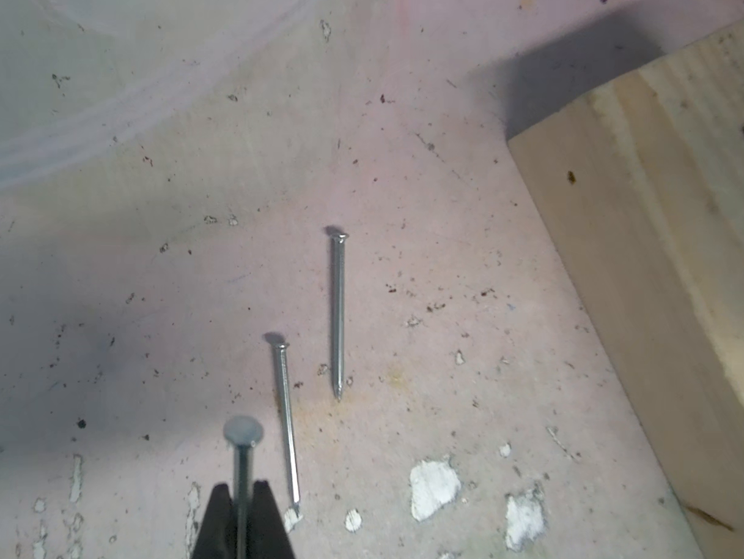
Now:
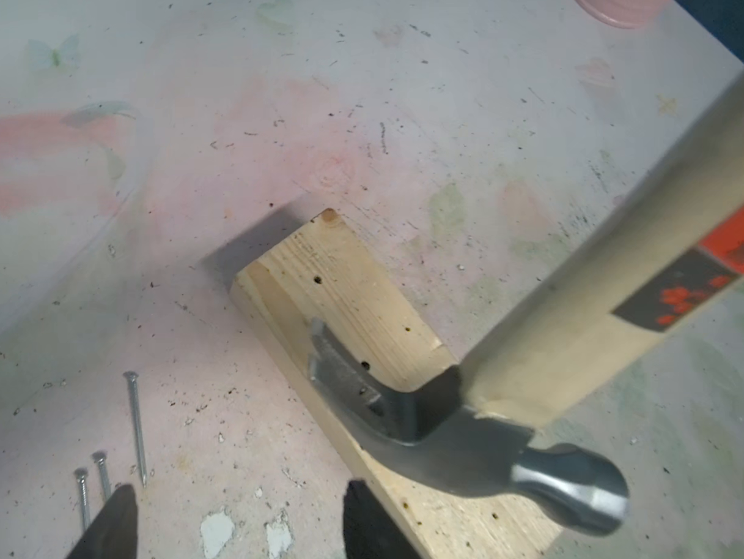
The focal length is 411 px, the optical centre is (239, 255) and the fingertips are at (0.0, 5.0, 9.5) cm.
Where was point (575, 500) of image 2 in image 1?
out of view
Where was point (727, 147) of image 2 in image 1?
out of view
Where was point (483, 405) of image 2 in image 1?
out of view
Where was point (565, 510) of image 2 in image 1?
out of view
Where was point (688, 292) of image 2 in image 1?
out of view
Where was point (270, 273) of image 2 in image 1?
[658, 102]
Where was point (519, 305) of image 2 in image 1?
out of view
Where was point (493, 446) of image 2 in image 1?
out of view
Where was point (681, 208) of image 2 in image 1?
out of view
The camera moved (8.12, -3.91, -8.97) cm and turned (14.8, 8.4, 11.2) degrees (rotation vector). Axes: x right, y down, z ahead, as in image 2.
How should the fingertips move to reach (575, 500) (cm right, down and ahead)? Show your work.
Same point in image 1: out of view, so can't triangulate
Depth ~ 14.2 cm
Right of the camera ~ 11.7 cm
Down from the camera ~ 7.9 cm
Offset = (right, down, depth) - fingertips = (11.7, 7.9, 14.2) - (0.0, 5.0, 9.5) = (11.7, 2.9, 4.7) cm
Between the fingers? no
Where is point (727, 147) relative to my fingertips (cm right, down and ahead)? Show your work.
Same point in image 1: out of view, so can't triangulate
Depth ~ 8.2 cm
Right of the camera = (x - centre x) * depth / focal length = (727 - 239) * 8.2 / 411 = 9.7 cm
Down from the camera = (y - centre y) * depth / focal length = (147 - 255) * 8.2 / 411 = -2.2 cm
Offset = (right, down, depth) - fingertips = (9.7, -2.2, 8.2) - (0.0, 5.0, 9.5) = (9.7, -7.2, -1.3) cm
Between the fingers? no
